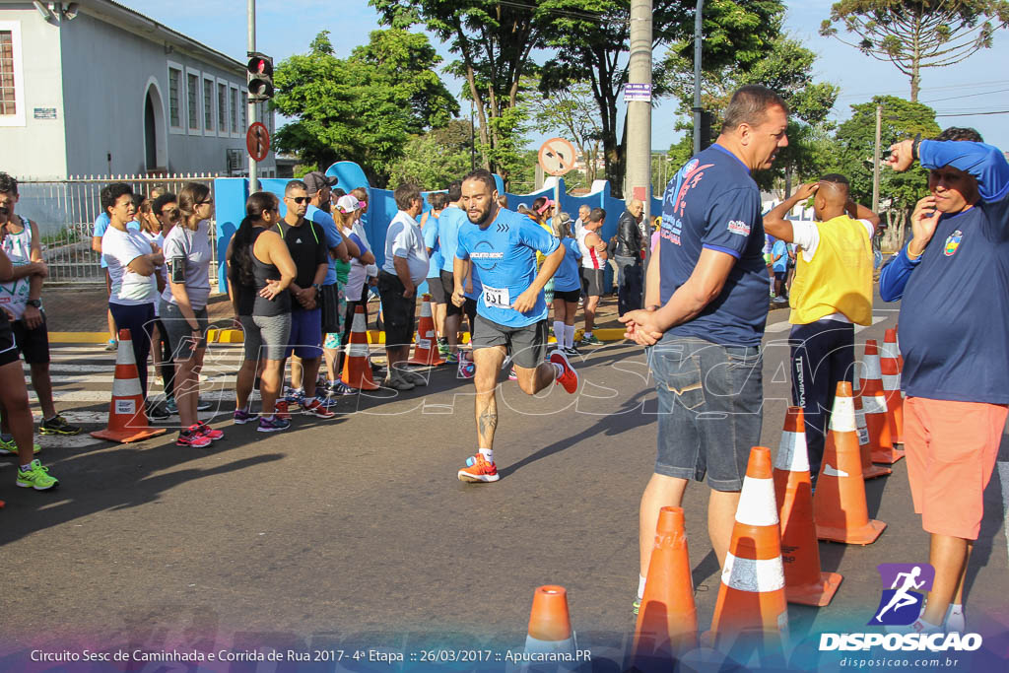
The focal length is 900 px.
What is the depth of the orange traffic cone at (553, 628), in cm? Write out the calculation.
Opposite edges: (549, 584), (549, 672)
Real size ≈ 25.9 cm
Size in pixels = 672 - 584 = 88 px
Distance from the camera = focal length · real size / size in pixels = 900 · 25.9 / 88 = 264.9 cm
